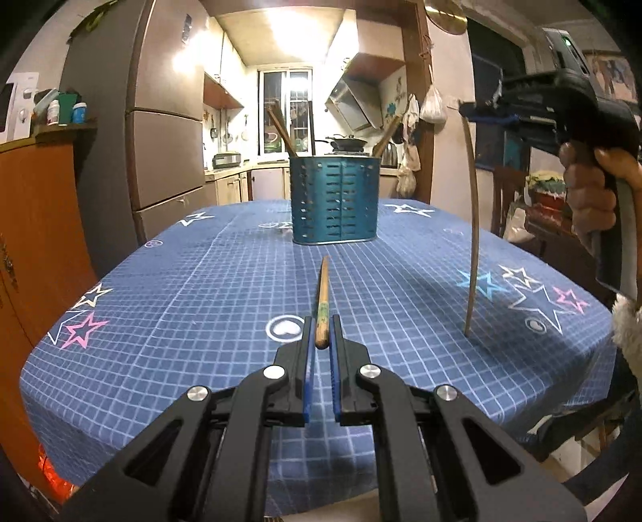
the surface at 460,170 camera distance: 1355 mm
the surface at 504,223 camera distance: 1468 mm
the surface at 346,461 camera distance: 99 mm
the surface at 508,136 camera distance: 1363 mm
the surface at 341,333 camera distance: 105 mm
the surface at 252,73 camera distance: 2602 mm
